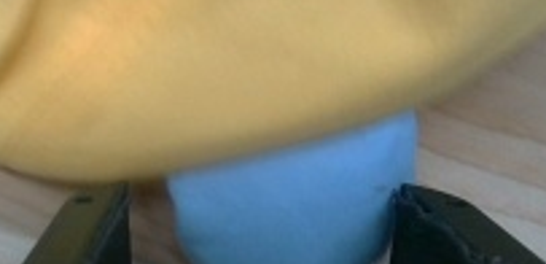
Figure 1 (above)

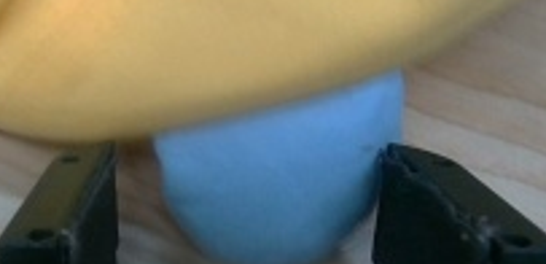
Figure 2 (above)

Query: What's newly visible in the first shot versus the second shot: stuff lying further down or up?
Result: up
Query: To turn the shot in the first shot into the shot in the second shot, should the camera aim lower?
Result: yes
